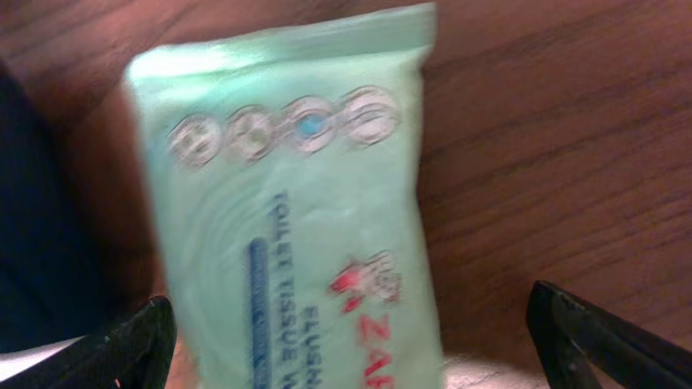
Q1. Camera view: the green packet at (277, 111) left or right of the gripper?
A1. For the green packet at (277, 111), it's left.

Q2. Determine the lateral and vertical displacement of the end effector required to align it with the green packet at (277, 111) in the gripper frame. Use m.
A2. It's 0.020 metres to the left and 0.049 metres up.

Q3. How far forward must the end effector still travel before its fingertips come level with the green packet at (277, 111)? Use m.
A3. The green packet at (277, 111) is 0.035 metres ahead.

